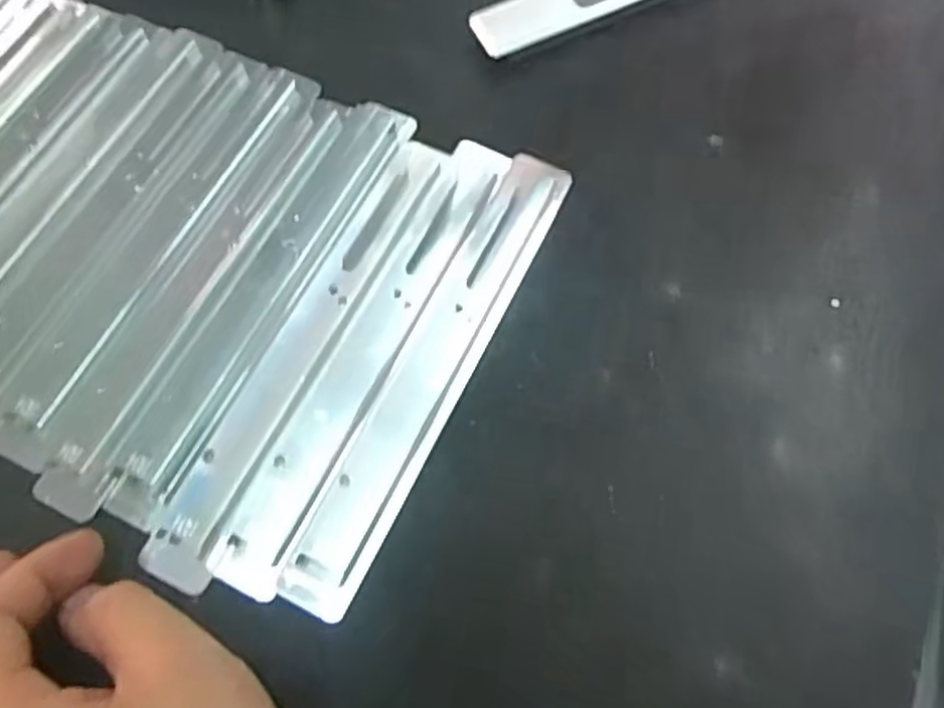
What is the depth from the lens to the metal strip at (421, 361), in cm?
29.7
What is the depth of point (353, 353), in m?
0.294
